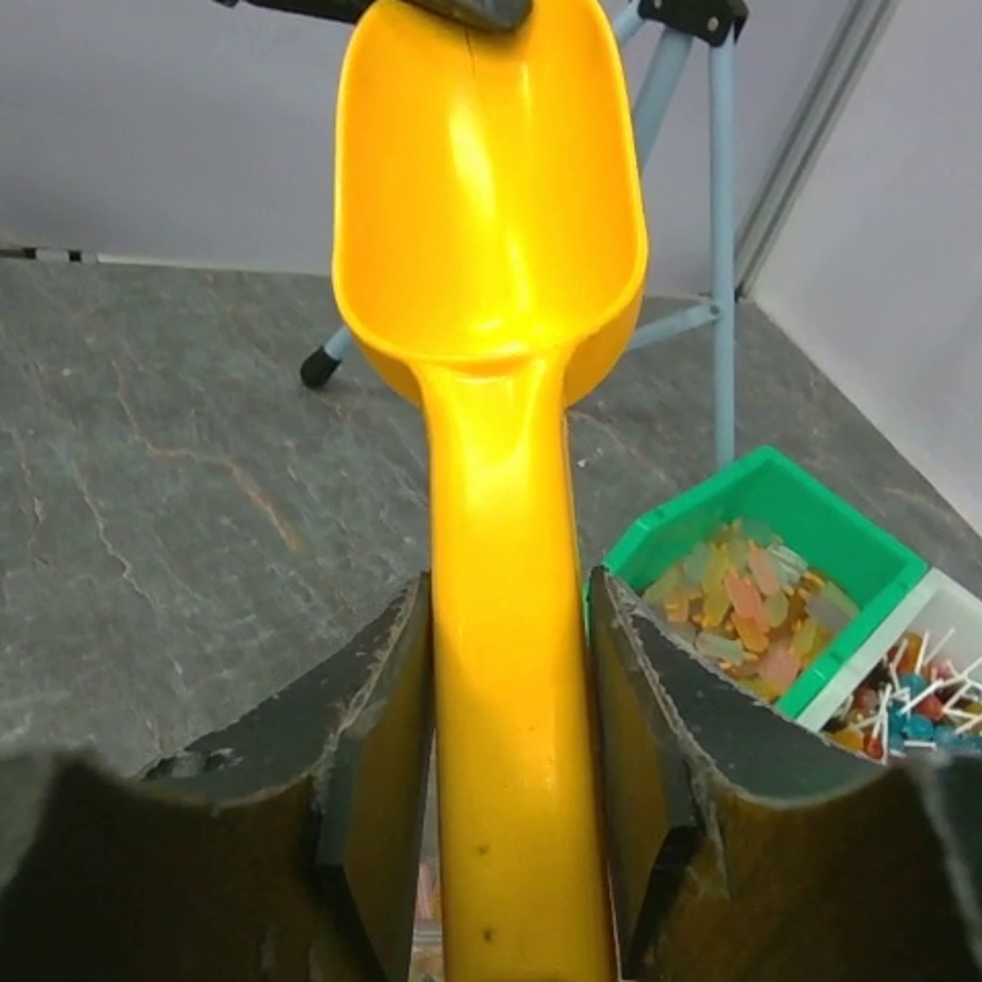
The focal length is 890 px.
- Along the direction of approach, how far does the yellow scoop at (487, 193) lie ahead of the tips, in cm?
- 7.5 cm
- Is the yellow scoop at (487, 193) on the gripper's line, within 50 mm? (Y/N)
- Y
